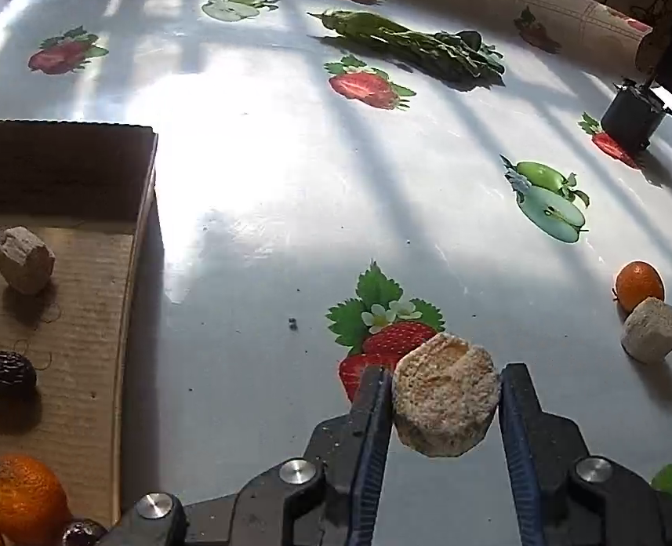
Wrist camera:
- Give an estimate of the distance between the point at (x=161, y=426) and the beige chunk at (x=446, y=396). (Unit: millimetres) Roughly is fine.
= 122
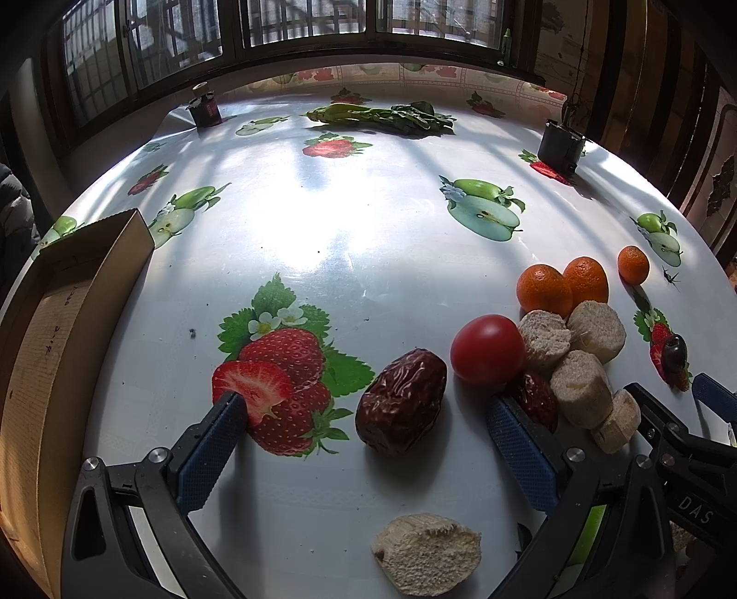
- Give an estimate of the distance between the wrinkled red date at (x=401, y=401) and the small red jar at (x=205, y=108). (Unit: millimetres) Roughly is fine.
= 620
